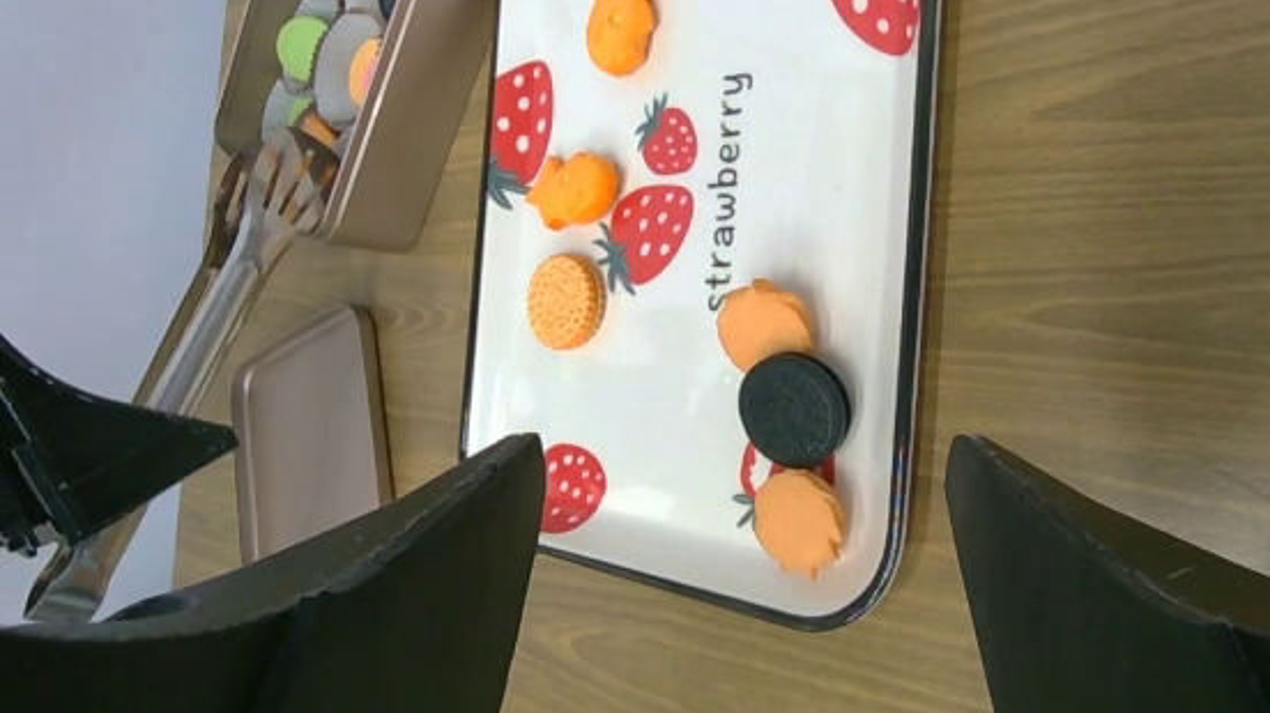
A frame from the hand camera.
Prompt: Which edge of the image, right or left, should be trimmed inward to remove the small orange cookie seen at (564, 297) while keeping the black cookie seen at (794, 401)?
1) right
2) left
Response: 2

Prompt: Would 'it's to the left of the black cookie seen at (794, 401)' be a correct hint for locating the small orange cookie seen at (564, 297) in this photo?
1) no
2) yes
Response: 2

